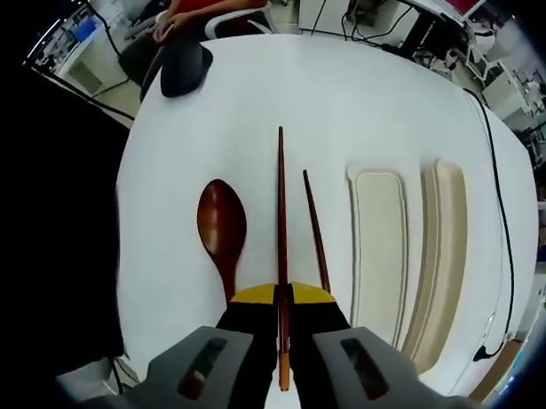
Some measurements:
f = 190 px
Input: Please report the distance between the lens and the surface at [367, 103].
(1) 33 cm (2) 16 cm (3) 23 cm
Output: 2
Input: What's the distance from my viewpoint to the surface at [383, 61]?
(1) 8 cm (2) 17 cm (3) 4 cm (4) 38 cm
Output: 2
Input: i need the depth for the surface at [294, 176]
(1) 15 cm (2) 30 cm
Output: 1
